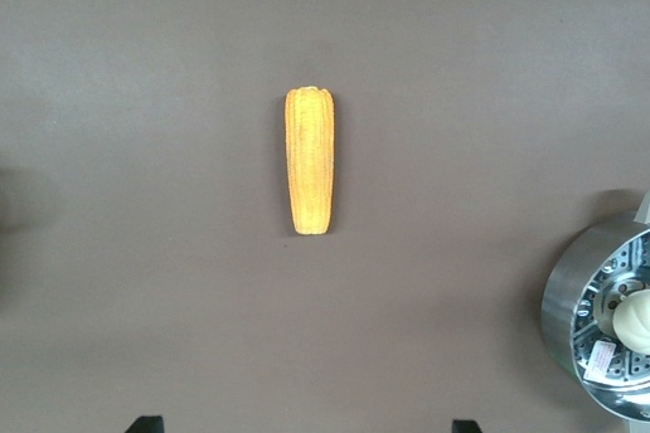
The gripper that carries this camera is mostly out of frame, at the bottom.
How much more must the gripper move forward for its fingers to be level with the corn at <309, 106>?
35.3 centimeters.

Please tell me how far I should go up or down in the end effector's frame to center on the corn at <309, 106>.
17.0 centimeters up.

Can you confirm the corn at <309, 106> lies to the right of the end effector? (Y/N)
N.

